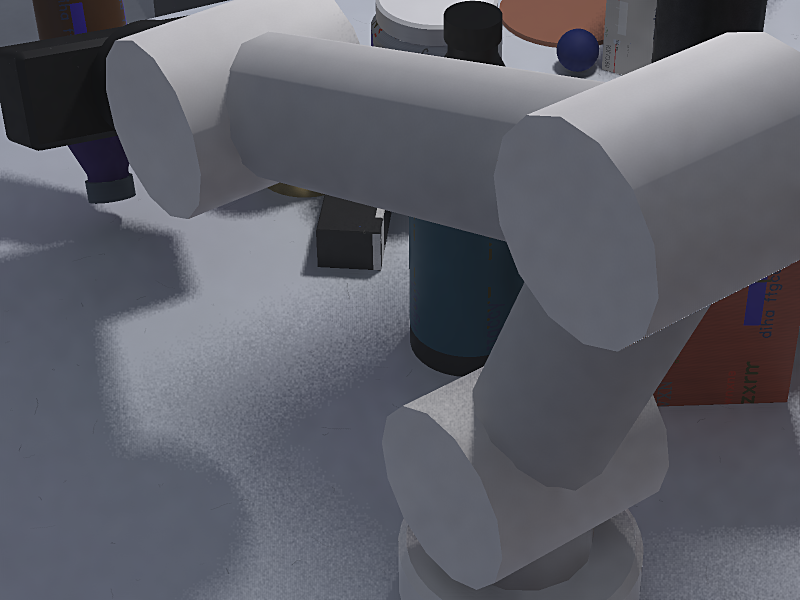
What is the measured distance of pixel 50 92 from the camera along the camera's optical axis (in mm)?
974

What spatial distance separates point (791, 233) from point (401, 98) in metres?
0.178

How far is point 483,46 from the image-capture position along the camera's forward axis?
35.45 inches

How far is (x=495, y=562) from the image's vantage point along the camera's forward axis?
784mm

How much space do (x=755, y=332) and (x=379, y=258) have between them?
24.4 cm

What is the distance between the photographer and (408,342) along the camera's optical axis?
1.036 meters

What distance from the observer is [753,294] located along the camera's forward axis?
0.941 metres

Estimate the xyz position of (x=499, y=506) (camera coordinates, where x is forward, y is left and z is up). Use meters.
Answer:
(0.769, -0.043, -0.089)

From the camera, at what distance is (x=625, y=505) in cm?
82.3

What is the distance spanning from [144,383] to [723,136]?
48.0 centimetres

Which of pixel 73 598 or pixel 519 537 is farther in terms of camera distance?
pixel 73 598

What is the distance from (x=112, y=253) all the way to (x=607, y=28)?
15.40 inches

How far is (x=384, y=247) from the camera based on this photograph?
110.3 centimetres

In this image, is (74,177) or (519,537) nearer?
(519,537)

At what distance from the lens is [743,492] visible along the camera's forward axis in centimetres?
93.5

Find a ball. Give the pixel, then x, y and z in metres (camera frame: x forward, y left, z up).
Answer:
[577,50], at (1.252, -0.125, 0.176)

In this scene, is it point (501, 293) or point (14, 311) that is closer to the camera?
point (501, 293)

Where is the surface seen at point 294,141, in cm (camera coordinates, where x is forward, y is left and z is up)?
(78.2, 4.6, 7.0)
